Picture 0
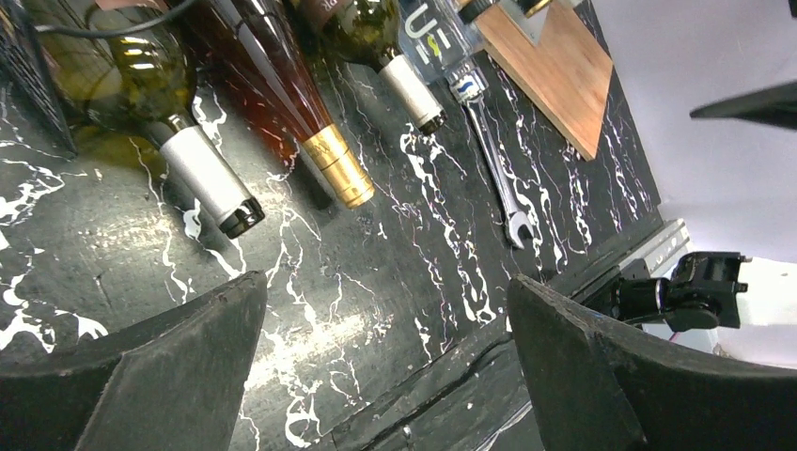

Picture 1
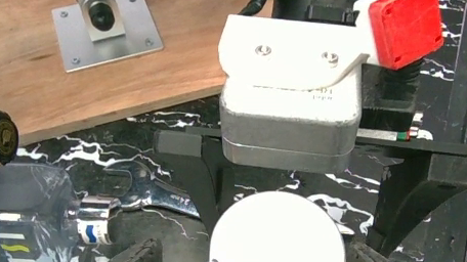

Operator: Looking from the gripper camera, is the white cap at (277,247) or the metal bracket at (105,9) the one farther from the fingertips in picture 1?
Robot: the metal bracket
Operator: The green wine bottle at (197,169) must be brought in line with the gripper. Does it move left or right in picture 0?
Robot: right
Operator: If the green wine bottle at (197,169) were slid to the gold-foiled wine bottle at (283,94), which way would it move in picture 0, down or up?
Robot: up
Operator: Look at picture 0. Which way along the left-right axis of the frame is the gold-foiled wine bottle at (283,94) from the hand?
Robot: left
